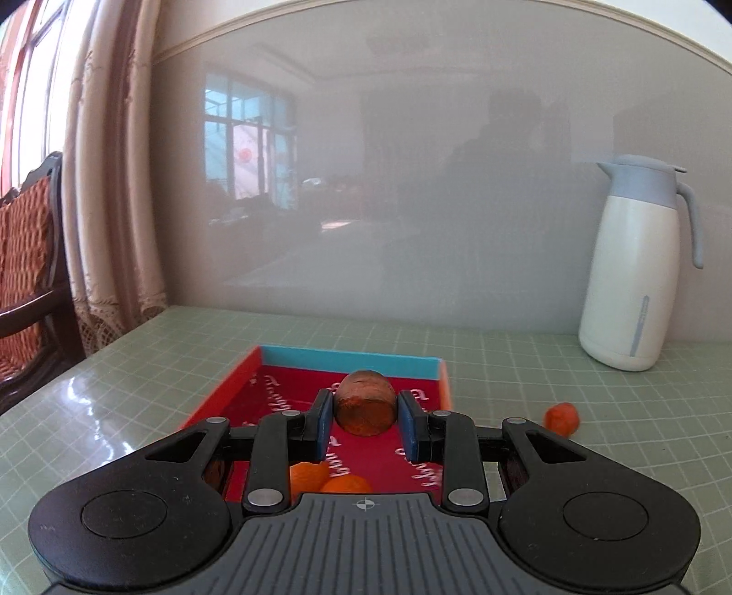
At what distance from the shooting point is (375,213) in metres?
0.487

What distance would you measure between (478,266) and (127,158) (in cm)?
64.3

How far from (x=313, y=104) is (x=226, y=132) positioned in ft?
0.552

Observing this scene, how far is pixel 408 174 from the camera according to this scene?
1.496 feet

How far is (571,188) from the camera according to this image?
399 mm

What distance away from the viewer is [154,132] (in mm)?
524

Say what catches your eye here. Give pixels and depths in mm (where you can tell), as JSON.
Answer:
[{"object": "red box", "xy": [348, 362]}, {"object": "brown fruit", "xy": [365, 408], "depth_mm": 133}]

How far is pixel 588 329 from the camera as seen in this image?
14.94 inches

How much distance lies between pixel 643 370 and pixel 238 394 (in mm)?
468

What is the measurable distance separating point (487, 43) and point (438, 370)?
462 millimetres

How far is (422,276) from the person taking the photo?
0.501 meters

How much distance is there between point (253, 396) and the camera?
0.290m

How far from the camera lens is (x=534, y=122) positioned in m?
0.381

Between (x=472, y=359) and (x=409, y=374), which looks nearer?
(x=409, y=374)

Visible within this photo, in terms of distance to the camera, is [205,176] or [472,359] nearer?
[472,359]

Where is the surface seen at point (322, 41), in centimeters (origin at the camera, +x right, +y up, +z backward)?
(-6.8, 43.5, -40.8)

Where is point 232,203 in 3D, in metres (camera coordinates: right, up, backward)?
(-0.230, 0.195, -0.536)

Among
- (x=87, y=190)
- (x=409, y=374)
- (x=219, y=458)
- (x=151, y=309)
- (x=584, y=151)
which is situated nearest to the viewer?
(x=219, y=458)
